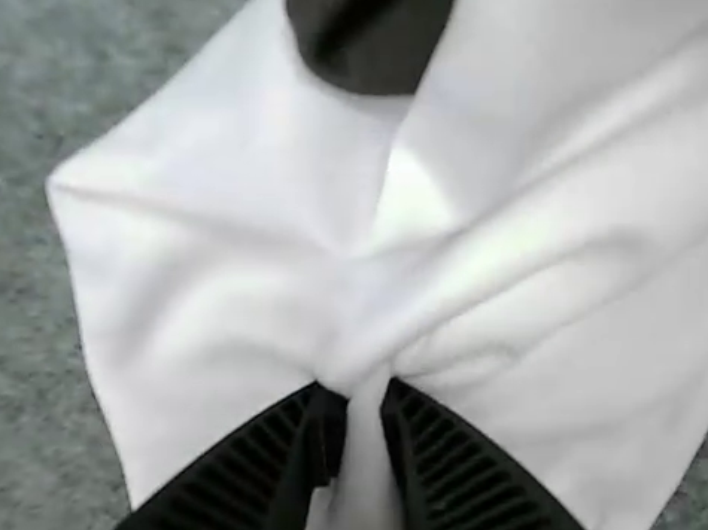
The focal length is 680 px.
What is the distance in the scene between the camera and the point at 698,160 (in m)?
0.093

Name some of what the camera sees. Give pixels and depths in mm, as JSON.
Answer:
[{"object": "white shirt", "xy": [543, 267], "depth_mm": 99}]

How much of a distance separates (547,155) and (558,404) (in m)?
0.041

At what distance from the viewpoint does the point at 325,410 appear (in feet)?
0.345

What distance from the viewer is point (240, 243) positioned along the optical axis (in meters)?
0.096

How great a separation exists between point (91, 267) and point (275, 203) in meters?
0.028

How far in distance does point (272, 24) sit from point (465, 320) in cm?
5.0

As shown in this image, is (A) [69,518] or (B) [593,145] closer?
(B) [593,145]

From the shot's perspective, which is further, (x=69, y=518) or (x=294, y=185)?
(x=69, y=518)

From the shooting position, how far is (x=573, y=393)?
107mm

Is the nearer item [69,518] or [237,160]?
[237,160]

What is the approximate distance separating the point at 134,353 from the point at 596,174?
7.2 cm

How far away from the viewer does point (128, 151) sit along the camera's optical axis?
0.301ft

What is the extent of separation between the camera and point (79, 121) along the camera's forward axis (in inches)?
3.63

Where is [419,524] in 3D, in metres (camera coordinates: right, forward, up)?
(0.009, 0.090, -0.035)

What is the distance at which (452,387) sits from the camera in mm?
108

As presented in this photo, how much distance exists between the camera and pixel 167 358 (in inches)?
4.04

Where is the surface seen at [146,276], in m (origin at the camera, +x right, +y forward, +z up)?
(-0.029, 0.097, -0.002)
